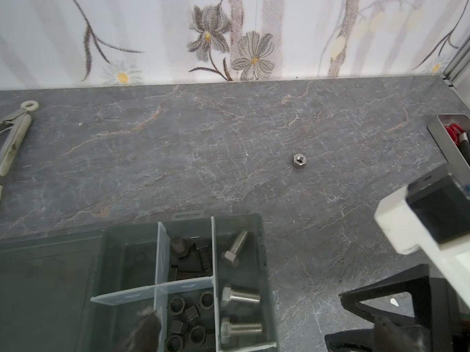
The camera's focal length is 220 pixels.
Sideways bump of the screw at [230, 256] with the gripper: leading edge is left or right, camera view?
Answer: left
In a NumPy image array indexed as img[row, col] with row 0 at the top, is the row index of the screw at [230, 256] larger than that of the silver nut at [299, 160]?
Answer: yes
